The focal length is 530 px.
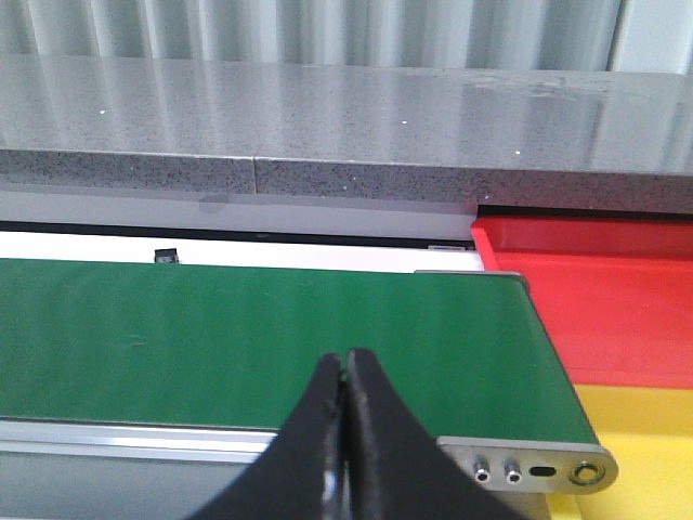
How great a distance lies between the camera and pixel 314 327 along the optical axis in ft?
1.05

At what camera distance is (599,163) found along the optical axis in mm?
515

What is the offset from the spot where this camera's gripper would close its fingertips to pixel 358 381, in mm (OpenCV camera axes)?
(0, -8, -20)

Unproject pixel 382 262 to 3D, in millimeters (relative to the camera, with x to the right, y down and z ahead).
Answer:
(40, 16, 534)

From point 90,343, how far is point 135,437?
3.03 inches

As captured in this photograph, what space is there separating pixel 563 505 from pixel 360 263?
310 mm

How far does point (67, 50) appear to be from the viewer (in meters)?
1.03

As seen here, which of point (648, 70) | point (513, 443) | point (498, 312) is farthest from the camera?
point (648, 70)

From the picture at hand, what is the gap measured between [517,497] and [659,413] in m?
0.14

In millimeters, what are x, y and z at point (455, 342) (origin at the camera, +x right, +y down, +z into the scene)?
(65, 55, 307)

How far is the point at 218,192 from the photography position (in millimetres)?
537

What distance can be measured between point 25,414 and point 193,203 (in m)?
0.33

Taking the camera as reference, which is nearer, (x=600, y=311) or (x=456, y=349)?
(x=456, y=349)

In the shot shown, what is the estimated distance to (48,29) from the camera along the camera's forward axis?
1.01 m

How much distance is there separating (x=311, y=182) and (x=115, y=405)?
30.8 cm

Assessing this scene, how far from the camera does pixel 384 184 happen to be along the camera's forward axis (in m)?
0.52

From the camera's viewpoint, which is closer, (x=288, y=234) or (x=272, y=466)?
(x=272, y=466)

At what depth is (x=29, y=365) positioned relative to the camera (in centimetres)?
28.7

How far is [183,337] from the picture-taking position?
12.19 inches

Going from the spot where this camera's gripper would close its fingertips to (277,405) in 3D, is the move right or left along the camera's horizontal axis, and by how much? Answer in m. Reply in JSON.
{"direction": "left", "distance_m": 0.035}

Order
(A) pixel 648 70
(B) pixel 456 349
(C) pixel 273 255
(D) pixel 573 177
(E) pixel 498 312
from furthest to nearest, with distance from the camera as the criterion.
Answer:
(A) pixel 648 70 → (C) pixel 273 255 → (D) pixel 573 177 → (E) pixel 498 312 → (B) pixel 456 349

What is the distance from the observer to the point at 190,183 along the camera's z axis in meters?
0.54

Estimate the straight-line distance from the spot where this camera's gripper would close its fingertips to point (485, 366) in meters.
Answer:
0.19

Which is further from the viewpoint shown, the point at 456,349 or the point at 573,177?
the point at 573,177

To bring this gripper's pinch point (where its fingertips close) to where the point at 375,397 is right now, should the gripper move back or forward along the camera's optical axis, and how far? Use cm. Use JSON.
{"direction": "back", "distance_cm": 2.5}

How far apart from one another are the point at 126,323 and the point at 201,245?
0.25 metres

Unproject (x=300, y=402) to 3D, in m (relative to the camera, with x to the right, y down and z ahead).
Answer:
(-0.007, 0.026, 0.090)
